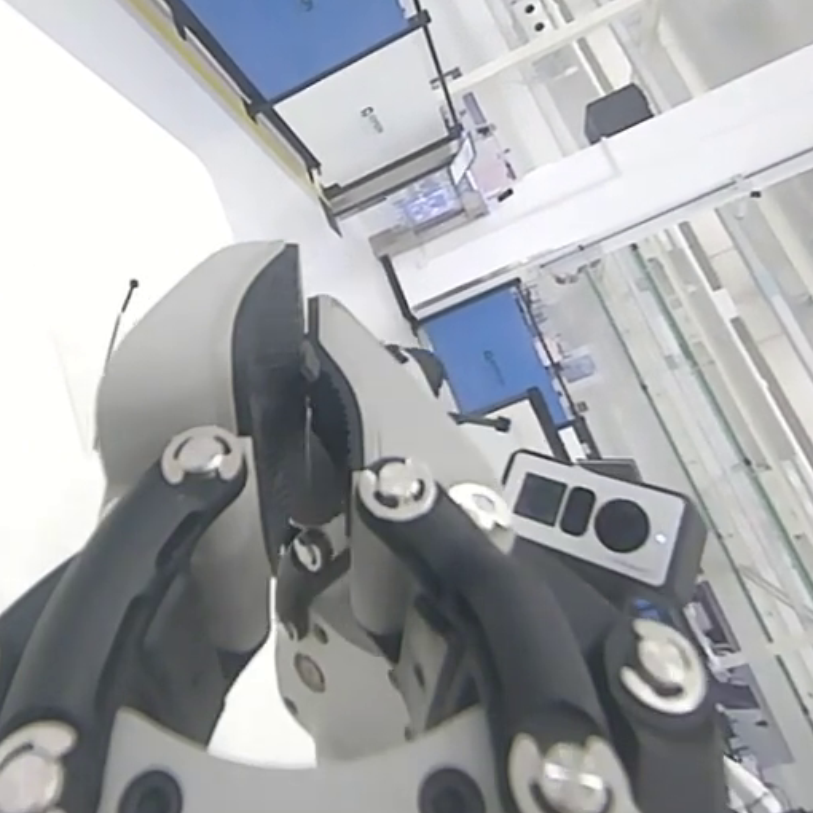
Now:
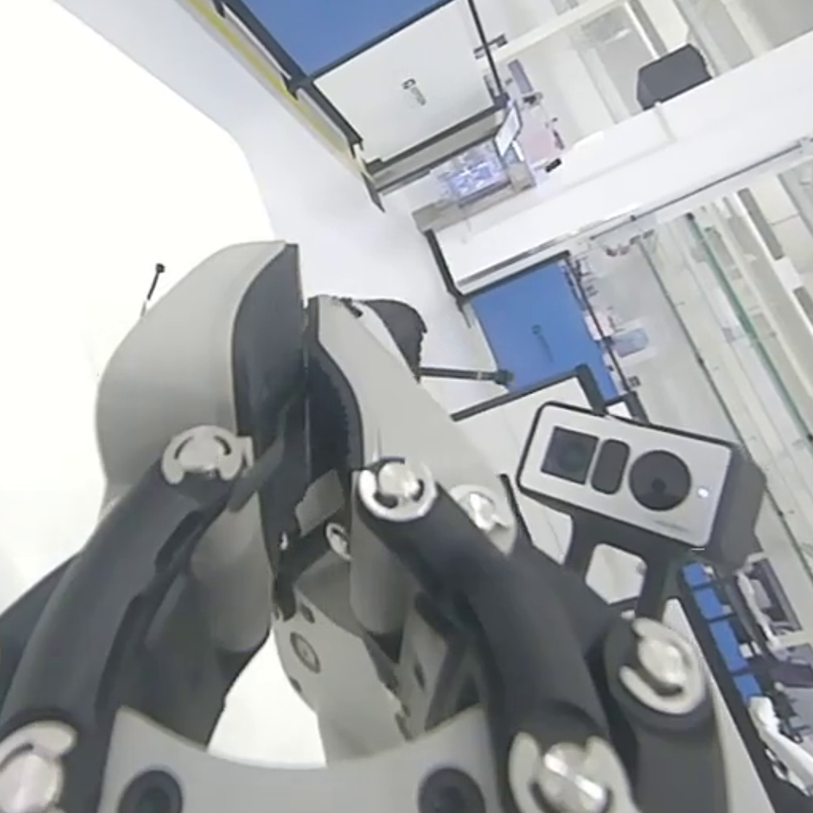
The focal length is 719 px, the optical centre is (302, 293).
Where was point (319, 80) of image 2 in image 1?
[279, 106]
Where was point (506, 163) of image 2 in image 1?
[460, 191]
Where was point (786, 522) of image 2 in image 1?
[725, 545]
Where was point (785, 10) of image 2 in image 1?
[721, 54]
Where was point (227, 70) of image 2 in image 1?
[187, 94]
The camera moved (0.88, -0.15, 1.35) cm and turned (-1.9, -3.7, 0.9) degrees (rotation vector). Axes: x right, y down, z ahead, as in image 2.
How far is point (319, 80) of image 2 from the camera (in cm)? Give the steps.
Same point in image 1: (279, 106)
Lens distortion: small
Without the rotation = (279, 106) rotated by (1.9, 3.7, -0.9) degrees = (322, 80)
Parallax in x = 322 - 319 = 3 px, too small to triangulate
Depth ≈ 331.2 cm
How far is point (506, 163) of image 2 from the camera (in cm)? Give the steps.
Same point in image 1: (460, 191)
Lens distortion: small
Without the rotation = (460, 191) rotated by (1.9, 3.7, -0.9) degrees = (509, 162)
Parallax in x = 509 - 506 = 3 px, too small to triangulate
Depth ≈ 410.8 cm
